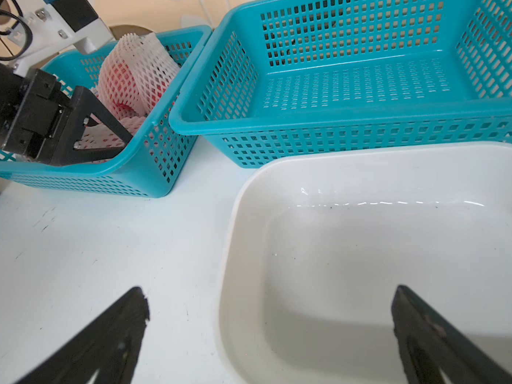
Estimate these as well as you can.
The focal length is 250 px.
### Current distance from fingertips to the white tray located at (x=475, y=223)? A rough figure will do. Tell me briefly.
I'd put it at 218mm.

